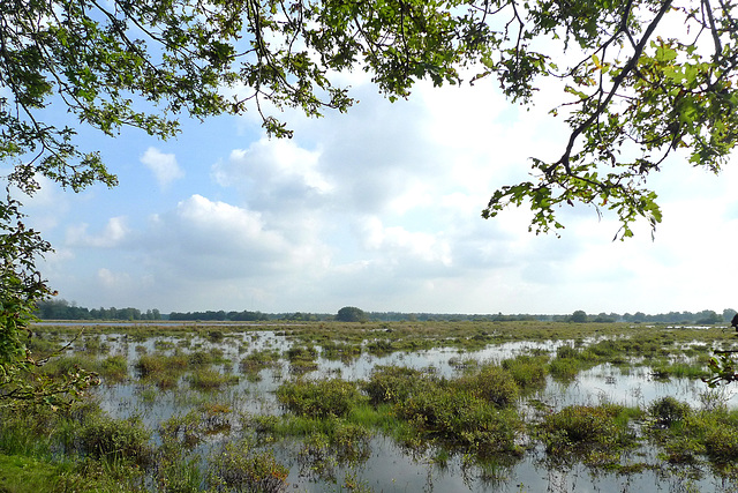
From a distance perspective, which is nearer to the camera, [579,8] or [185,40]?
[579,8]

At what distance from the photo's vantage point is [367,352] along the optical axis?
29.5m

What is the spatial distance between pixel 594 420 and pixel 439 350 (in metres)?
22.0

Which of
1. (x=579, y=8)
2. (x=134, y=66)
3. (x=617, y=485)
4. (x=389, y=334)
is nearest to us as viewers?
(x=579, y=8)

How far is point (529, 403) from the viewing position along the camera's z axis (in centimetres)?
1351

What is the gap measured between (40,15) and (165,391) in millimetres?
13446

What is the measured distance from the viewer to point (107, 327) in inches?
2406

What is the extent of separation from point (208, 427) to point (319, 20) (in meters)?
11.1

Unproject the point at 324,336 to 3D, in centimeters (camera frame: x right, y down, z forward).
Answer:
(-533, 1080, 4353)

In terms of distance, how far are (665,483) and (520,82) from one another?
9.07 m

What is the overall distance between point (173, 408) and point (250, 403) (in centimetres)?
258

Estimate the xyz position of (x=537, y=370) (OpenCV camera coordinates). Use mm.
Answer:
(8380, 6120, 17984)

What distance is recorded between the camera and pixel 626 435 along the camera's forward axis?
10.1 m

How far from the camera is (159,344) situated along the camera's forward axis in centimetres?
3309

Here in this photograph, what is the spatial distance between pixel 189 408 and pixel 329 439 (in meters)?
5.87

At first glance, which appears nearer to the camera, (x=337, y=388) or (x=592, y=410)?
(x=592, y=410)

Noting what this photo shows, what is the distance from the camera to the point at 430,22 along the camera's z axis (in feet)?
14.6

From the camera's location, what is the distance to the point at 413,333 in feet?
169

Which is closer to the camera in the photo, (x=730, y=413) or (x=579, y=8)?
(x=579, y=8)

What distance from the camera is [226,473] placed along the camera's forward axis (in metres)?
7.59

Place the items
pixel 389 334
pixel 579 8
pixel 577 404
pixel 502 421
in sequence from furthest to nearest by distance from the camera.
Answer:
pixel 389 334 → pixel 577 404 → pixel 502 421 → pixel 579 8

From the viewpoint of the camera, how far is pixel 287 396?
13.6 meters

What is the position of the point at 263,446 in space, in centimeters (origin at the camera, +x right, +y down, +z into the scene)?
(-279, 527, 959)
